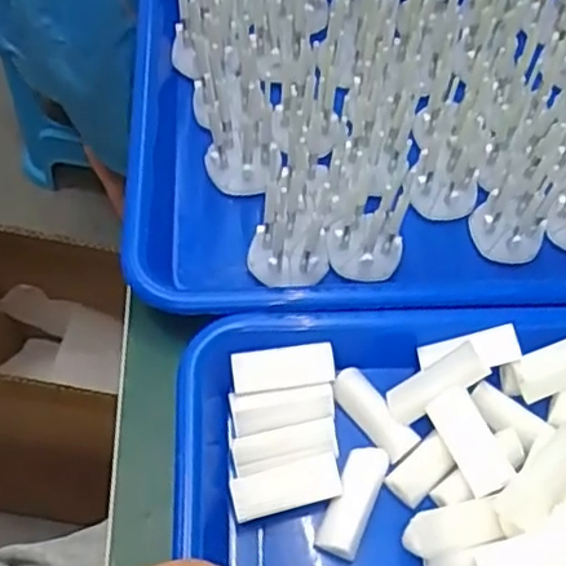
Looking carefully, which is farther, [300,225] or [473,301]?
[300,225]

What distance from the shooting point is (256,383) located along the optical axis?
0.337 m

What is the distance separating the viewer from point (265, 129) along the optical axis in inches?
15.68

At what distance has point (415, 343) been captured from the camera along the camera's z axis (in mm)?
344

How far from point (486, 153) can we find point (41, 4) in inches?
27.11

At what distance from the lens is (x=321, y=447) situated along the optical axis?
1.056 ft

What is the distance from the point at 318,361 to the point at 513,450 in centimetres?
9.6

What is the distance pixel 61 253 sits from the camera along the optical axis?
75.4cm

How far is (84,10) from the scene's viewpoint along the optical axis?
885 millimetres

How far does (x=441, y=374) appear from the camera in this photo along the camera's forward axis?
321mm

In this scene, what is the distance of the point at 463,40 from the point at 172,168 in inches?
7.25

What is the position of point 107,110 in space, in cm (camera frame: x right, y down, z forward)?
(-22.6, -22.3, 102.2)

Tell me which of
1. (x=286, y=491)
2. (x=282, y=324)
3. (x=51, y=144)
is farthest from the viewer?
(x=51, y=144)

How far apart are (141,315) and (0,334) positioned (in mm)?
681

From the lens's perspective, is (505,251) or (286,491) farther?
(505,251)

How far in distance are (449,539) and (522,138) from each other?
8.75 inches

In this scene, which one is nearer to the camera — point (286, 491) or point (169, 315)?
point (286, 491)

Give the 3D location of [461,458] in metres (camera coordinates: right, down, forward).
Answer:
(0.079, 0.078, 0.324)

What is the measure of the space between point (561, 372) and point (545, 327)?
2.6 cm

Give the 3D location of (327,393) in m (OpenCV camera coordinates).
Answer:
(0.020, 0.049, 0.333)

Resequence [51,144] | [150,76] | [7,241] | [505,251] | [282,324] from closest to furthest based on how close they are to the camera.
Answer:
[282,324]
[505,251]
[150,76]
[7,241]
[51,144]

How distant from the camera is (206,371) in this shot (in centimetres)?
33.8

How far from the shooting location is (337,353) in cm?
34.4
